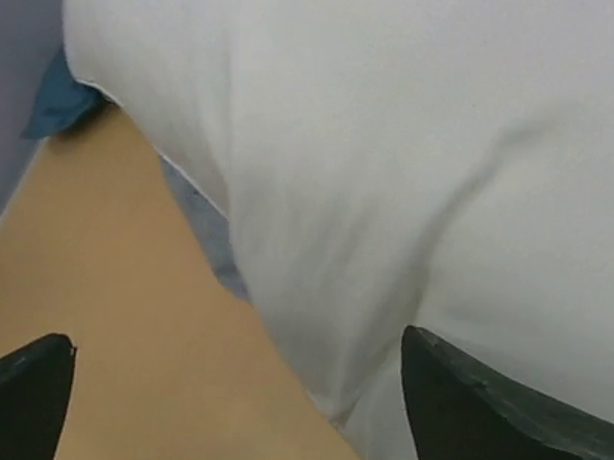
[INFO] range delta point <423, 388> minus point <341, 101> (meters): -0.022
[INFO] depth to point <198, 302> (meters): 0.393
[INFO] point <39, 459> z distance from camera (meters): 0.118
